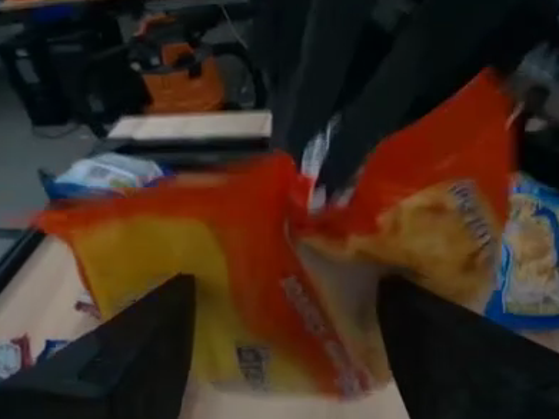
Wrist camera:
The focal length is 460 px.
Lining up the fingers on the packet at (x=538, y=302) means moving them 237 millimeters to the right and 148 millimeters down.
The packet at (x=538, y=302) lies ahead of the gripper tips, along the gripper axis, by 256 millimeters.
